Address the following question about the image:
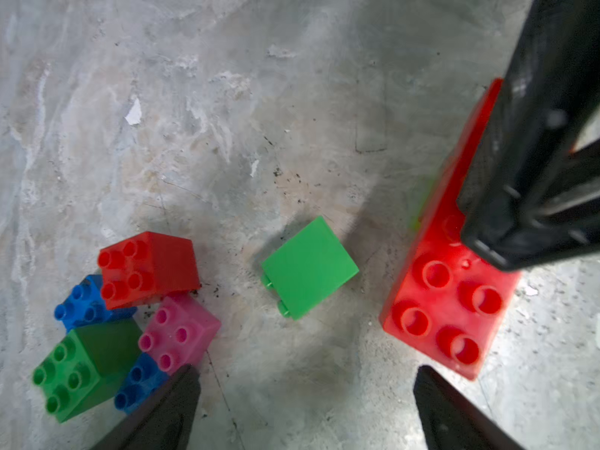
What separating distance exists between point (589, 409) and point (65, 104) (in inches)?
15.74

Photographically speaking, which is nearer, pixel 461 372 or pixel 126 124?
pixel 461 372

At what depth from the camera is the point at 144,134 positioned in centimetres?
19.9

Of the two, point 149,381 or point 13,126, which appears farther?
point 13,126

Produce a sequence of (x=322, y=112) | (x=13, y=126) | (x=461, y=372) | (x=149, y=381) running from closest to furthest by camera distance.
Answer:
(x=461, y=372)
(x=149, y=381)
(x=322, y=112)
(x=13, y=126)

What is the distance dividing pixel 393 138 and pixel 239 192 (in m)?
0.104

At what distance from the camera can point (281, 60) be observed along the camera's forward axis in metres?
0.181

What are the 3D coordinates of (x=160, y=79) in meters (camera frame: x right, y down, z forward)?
(-0.110, -0.108, 0.204)

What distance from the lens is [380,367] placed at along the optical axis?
0.446 feet

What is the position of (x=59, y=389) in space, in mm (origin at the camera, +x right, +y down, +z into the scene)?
(-122, 78, 128)

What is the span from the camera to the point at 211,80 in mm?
192

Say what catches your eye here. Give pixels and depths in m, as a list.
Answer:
- long red lego [445, 304]: 0.094 m
- green brick [309, 266]: 0.120 m

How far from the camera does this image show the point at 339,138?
6.37 inches

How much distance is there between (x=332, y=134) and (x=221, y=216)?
89 millimetres

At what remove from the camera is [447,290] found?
94mm

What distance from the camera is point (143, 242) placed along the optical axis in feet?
0.445

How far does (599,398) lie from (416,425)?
8.3 cm

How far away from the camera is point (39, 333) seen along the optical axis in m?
0.189
